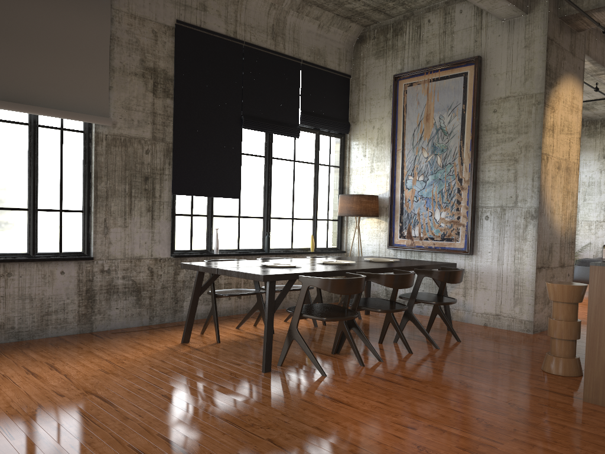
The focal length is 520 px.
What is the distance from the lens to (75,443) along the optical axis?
11.6 ft

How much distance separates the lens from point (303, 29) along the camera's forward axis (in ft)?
30.3

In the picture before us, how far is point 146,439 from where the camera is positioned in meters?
3.65

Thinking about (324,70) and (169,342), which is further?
(324,70)

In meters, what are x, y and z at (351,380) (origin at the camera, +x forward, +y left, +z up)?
(5.14, -0.48, -1.35)

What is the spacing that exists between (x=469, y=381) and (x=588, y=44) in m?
7.34

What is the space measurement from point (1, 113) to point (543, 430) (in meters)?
6.53

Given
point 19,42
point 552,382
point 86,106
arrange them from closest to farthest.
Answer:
1. point 552,382
2. point 19,42
3. point 86,106

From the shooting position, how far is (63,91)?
6.51 m

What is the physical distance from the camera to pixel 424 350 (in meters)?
6.50

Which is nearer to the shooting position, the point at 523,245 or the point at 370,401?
the point at 370,401

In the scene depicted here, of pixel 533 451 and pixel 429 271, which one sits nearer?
pixel 533 451

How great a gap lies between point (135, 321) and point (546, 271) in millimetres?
6089

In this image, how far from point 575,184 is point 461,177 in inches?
74.2

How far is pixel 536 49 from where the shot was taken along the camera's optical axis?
25.0 ft

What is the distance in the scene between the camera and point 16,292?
630 centimetres

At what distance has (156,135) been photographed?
7441mm

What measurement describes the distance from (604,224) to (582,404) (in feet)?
47.8

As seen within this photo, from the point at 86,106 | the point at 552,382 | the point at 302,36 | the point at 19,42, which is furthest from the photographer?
the point at 302,36

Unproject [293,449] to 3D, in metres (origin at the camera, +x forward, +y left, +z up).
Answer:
(3.56, 0.06, -1.40)

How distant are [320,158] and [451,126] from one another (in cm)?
249

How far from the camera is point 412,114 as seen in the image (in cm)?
911

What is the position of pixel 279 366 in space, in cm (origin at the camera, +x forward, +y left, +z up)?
(559, 25, -130)
